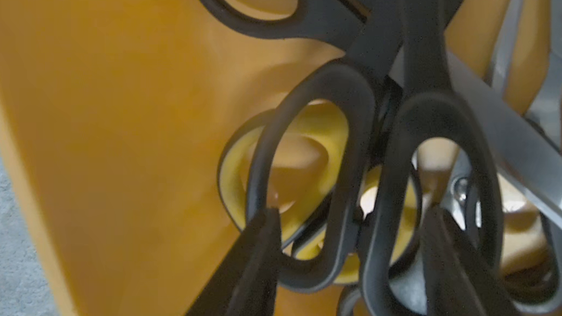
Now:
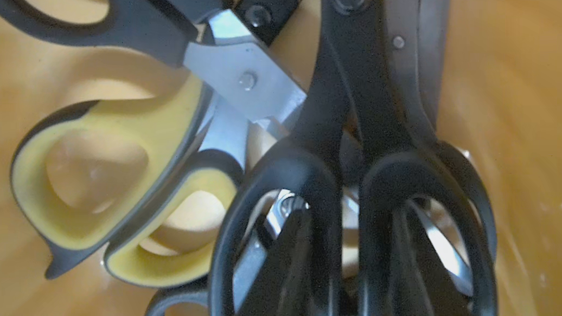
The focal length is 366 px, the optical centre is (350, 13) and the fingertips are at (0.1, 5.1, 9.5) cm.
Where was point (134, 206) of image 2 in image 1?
[318, 206]
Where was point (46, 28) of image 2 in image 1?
[247, 25]
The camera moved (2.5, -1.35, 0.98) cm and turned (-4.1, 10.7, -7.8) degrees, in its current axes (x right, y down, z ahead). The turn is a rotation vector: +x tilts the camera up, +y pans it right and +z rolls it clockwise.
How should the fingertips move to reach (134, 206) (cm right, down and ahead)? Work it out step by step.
Match in image 1: (318, 206)
Lens distortion: small
With the camera's turn undone = (318, 206) rotated by (4.1, -10.7, 7.8) degrees = (225, 170)
Parallax in x = 225 - 134 = 91 px
Pixels from centre = 225 - 350 = -125 px
Depth = (focal length * move right - pixels from centre * move ahead) / parallax = (366 * 2.5 - (-125) * 0.98) / 91 = (915 - (-122.5)) / 91 = 1037.5 / 91 = 11.4 cm
Right of the camera ≈ -6.7 cm
Down from the camera ≈ 5.6 cm
From the fingertips = (right, down, depth) - fingertips = (-6.7, 5.6, 11.4) - (0.1, 5.1, 9.5) = (-6.8, 0.5, 1.9) cm
If I closed now, would that point be between the fingertips? no
